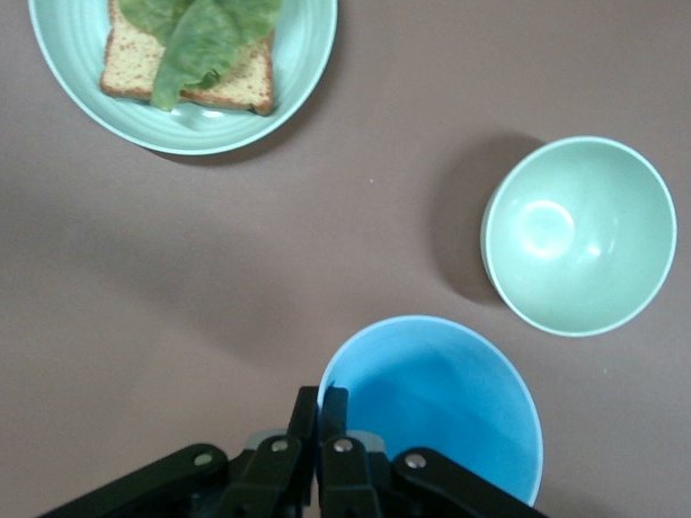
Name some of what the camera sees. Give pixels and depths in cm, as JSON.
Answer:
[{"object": "tilted blue cup", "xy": [448, 400], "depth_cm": 18.3}, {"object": "green bowl", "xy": [579, 235], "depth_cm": 33.7}, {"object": "plate", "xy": [302, 56], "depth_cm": 31.5}]

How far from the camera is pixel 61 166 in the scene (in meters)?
0.32

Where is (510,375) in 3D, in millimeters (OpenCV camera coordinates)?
(58, 41, 153)

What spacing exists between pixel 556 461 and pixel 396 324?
301mm

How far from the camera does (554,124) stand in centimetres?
34.0

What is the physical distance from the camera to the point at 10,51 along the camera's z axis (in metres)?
0.31

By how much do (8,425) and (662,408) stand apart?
0.53m

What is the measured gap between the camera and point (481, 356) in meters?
0.16

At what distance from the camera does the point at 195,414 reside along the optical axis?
34.2 cm

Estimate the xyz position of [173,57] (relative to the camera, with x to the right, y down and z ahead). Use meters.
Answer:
(-0.110, -0.129, 0.280)

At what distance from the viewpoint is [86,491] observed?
1.123 feet

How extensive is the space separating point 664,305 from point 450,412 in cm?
28.6

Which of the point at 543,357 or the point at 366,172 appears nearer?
the point at 366,172

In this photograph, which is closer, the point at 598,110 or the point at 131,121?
the point at 131,121

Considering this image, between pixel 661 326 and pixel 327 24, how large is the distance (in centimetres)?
35.9

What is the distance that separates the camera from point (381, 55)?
0.33 meters

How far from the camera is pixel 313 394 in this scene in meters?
0.15

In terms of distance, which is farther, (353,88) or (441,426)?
(353,88)
